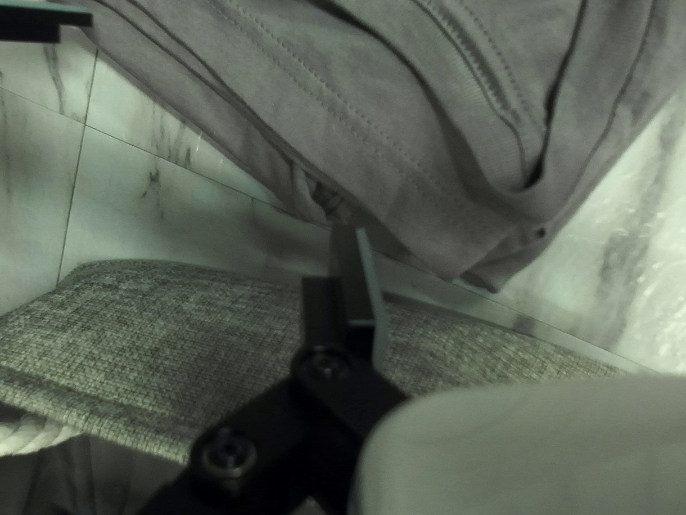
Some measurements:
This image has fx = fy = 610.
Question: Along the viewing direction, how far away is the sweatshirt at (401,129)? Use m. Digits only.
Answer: 0.214

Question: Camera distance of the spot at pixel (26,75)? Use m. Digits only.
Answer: 0.272

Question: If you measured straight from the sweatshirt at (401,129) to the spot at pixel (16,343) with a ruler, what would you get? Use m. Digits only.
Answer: 0.154

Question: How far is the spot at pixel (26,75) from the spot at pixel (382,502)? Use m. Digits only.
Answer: 0.280

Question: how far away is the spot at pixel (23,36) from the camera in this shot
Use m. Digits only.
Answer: 0.206

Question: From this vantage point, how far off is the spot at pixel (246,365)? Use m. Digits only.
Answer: 0.201

